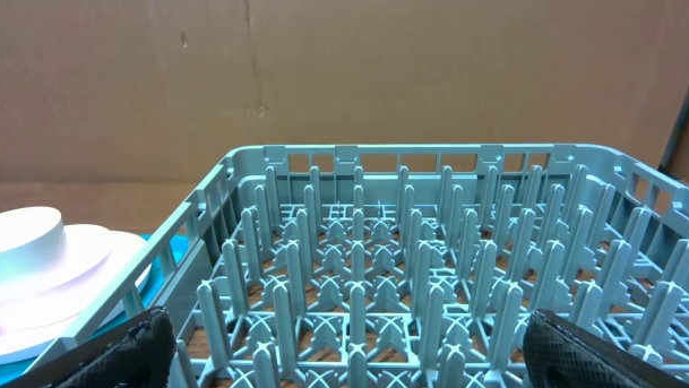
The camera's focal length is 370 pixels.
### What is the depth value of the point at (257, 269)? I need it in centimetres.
37.1 cm

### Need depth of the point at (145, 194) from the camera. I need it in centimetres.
60.4 cm

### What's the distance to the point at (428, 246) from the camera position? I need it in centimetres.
28.5 cm

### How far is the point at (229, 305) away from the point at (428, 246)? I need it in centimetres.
19.2 cm

